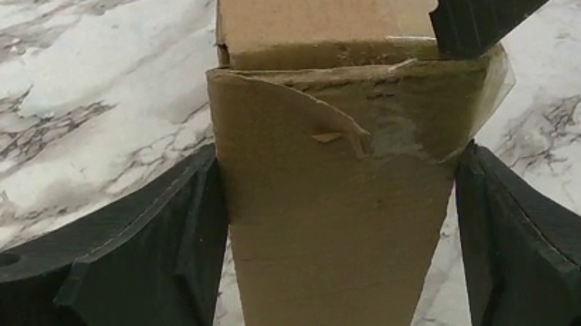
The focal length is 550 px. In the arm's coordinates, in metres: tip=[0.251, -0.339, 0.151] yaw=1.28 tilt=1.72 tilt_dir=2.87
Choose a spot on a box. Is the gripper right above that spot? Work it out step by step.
Box: at (343, 119)
Where the gripper would land: (343, 160)
Error right in the picture ≈ -0.001 m
Error up in the picture ≈ -0.011 m, ignoring height (the point only appears above the landing spot because of the viewpoint)
Picture right, in the arm's axes = (cos(yaw), sin(yaw)) = (cos(1.28), sin(1.28)) = (0.287, 0.958)
Picture up, in the arm's axes = (-sin(yaw), cos(yaw)) = (-0.958, 0.287)
Move = error right × picture right + error up × picture up = -0.001 × (0.287, 0.958) + (-0.011) × (-0.958, 0.287) = (0.010, -0.004) m
Target = tip + move = (0.251, -0.339) + (0.010, -0.004) = (0.261, -0.343) m
Length of the move = √(0.010² + (-0.004)²) = 0.011 m
Lined up (within 0.02 m)? 0.011 < 0.02, so yes
